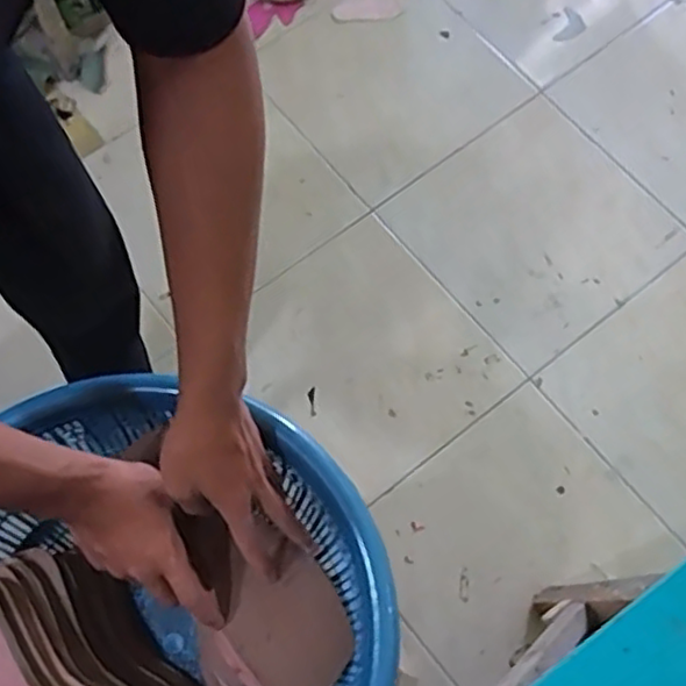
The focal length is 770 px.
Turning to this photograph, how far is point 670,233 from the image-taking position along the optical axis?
1.386 meters

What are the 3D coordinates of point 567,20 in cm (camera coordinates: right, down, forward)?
(43.7, -62.2, 156.8)

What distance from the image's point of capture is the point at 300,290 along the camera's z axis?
131.1 centimetres

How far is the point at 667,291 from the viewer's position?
1342 mm

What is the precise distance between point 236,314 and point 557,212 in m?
1.036

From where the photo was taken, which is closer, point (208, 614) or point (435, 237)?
point (208, 614)

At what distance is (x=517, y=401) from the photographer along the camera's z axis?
1244mm

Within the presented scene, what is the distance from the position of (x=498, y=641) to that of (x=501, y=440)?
31.2 cm

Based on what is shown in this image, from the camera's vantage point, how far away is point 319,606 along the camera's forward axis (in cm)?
60.0

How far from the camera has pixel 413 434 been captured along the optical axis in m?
1.211

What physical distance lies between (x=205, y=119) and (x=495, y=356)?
0.907 meters

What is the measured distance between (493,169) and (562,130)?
0.166 metres

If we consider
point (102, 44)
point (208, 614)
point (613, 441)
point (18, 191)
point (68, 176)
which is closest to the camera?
point (208, 614)

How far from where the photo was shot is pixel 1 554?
25.34 inches

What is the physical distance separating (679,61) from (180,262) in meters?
1.419

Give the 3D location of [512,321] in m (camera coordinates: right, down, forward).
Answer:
(0.282, -0.033, 1.296)

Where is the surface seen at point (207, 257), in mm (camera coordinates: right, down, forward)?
(-82, -50, 471)

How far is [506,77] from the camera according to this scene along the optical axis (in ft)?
5.023

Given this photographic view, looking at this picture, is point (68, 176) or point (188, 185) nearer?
point (188, 185)

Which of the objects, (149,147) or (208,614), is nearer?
(149,147)

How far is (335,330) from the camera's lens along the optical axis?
1.292 m

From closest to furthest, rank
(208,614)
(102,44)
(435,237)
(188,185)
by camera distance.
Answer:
(188,185), (208,614), (435,237), (102,44)

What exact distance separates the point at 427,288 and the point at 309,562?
2.577 ft
